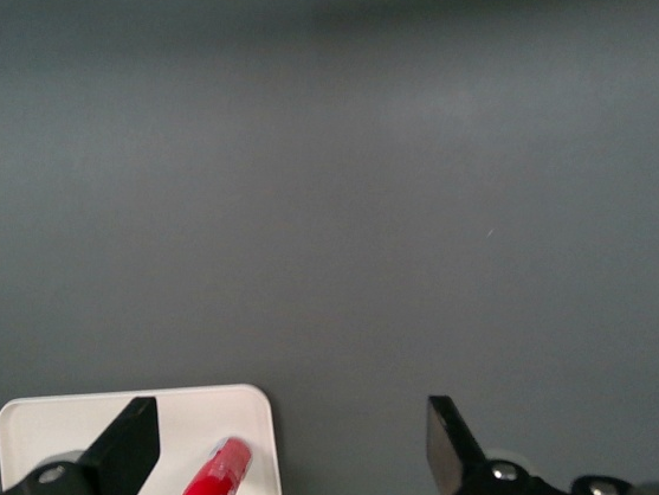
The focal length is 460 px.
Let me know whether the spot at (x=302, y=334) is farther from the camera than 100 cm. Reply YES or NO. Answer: NO
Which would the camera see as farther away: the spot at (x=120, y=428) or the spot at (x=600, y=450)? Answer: the spot at (x=600, y=450)
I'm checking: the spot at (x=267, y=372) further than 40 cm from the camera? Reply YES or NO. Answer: YES
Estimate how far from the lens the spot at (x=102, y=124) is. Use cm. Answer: about 56.5 cm
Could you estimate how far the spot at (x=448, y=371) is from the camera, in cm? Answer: about 55.4 cm
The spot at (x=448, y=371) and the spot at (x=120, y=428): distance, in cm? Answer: about 48.9 cm
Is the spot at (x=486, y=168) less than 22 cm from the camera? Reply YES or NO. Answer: NO
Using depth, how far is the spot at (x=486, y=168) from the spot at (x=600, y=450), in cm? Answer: about 36.2 cm
